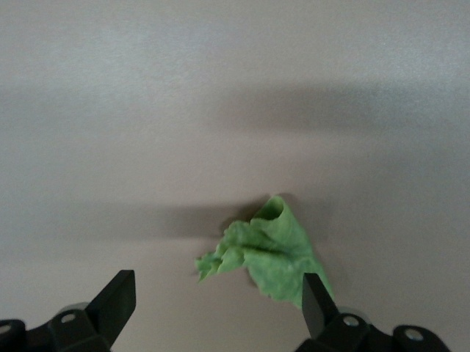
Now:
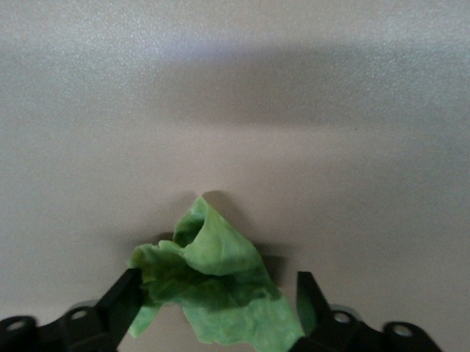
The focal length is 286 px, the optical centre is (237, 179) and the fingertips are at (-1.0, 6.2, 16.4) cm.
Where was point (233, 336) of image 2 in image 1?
[282, 294]
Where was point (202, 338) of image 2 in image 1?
[263, 290]
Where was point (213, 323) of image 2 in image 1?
[273, 279]
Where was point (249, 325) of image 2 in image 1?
[295, 286]
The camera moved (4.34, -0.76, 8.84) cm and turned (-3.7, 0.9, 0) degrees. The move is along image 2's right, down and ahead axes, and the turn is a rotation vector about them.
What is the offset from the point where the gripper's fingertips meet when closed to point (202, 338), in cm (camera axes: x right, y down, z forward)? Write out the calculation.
In image 1: (263, 290)
Lens distortion: small
Without the rotation = (263, 290) rotated by (3.7, -0.9, 0) degrees = (258, 269)
Parallax in y = 269 - 338 = -69 px
Pixels from centre = 269 - 179 = 90 px
Depth = (focal length × move down - pixels from centre × move ahead) / parallax = (286 × (-0.76) - 90 × 8.84) / (-69) = (-217.36 - 795.6) / (-69) = -1012.96 / (-69) = 14.7 cm
Right of the camera = (x - centre x) × depth / focal length = (202 - 237) × 14.7 / 286 = -1.8 cm
Down from the camera = (y - centre y) × depth / focal length = (338 - 179) × 14.7 / 286 = 8.2 cm
Offset = (right, down, depth) - fingertips = (-1.8, 8.2, 14.7) - (-1.0, 6.2, 16.4) = (-0.8, 2.0, -1.7) cm
Between the fingers? no
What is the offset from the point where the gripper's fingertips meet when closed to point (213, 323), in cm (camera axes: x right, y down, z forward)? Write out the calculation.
In image 1: (273, 279)
Lens distortion: small
Without the rotation = (273, 279) rotated by (3.7, -0.9, 0) degrees = (268, 259)
Parallax in y = 259 - 323 = -64 px
Pixels from centre = 259 - 179 = 80 px
Depth = (focal length × move down - pixels from centre × move ahead) / parallax = (286 × (-0.76) - 80 × 8.84) / (-64) = (-217.36 - 707.2) / (-64) = -924.56 / (-64) = 14.4 cm
Right of the camera = (x - centre x) × depth / focal length = (213 - 237) × 14.4 / 286 = -1.2 cm
Down from the camera = (y - centre y) × depth / focal length = (323 - 179) × 14.4 / 286 = 7.3 cm
Offset = (right, down, depth) - fingertips = (-1.2, 7.3, 14.4) - (-1.0, 6.2, 16.4) = (-0.2, 1.1, -2.0) cm
Between the fingers? yes
